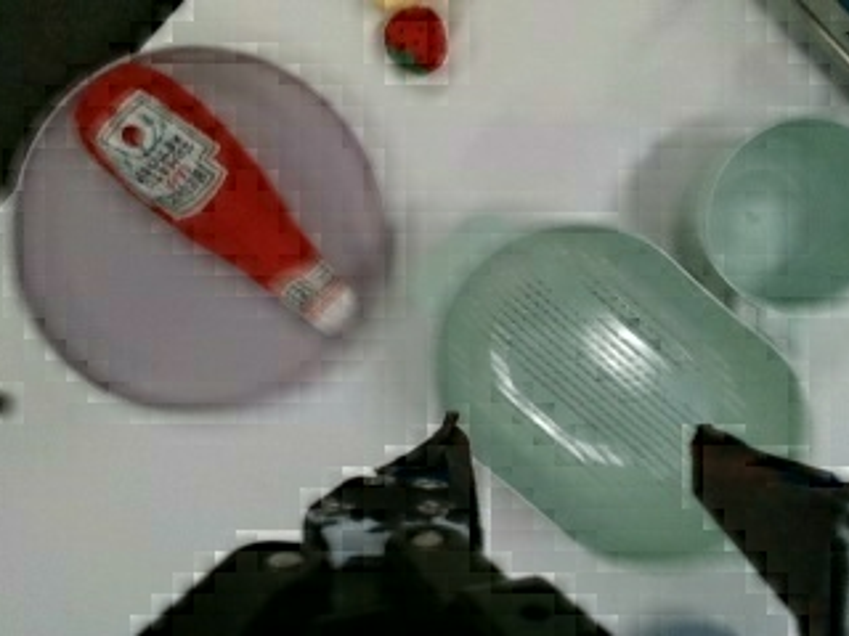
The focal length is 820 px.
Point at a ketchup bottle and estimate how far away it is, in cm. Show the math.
Position in the image: (157, 139)
Endpoints: (190, 235), (256, 163)
Apparent size = √((256 - 190)² + (235 - 163)²) = 98 px
Physical size ≈ 6.2 cm
Depth = focal length × physical size / apparent size = 820 × 6.2 / 98 = 51.9 cm
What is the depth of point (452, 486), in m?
0.13
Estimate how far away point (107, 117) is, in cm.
49.8
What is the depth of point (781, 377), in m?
0.54
